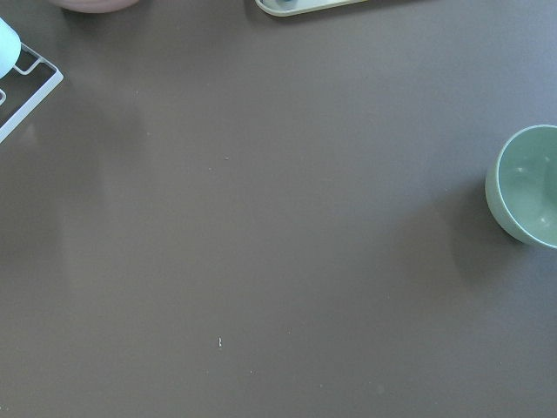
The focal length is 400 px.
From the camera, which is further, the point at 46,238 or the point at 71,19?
the point at 71,19

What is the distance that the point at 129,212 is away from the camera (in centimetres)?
41.4

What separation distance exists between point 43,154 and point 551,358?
57.1 centimetres

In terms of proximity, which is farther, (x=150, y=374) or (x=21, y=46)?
(x=21, y=46)

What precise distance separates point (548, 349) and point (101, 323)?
456 mm

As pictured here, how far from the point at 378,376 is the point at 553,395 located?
0.610ft

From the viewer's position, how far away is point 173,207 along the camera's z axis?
16.53 inches

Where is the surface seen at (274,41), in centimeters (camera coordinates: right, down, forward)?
(-0.5, -20.1, 47.9)

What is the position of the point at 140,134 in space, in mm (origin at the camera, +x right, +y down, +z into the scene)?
(-149, -83, 435)

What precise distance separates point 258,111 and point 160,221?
0.16 meters

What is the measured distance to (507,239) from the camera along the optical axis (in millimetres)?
449

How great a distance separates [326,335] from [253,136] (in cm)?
22.5

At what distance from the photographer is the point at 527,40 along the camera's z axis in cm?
51.7

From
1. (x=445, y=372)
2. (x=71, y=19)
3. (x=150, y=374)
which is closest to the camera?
(x=150, y=374)

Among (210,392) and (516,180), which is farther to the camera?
(516,180)

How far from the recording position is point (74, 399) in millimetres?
368

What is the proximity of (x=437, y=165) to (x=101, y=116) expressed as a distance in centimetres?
37.6

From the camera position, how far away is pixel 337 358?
15.76 inches

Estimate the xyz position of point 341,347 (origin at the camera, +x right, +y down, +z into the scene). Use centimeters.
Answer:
(6.2, 13.6, 40.3)

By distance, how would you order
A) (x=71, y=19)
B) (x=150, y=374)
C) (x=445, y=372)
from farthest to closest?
(x=71, y=19) > (x=445, y=372) > (x=150, y=374)

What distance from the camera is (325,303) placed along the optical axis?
41.2 cm

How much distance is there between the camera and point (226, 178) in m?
0.43

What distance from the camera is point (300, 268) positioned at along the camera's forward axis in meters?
0.42
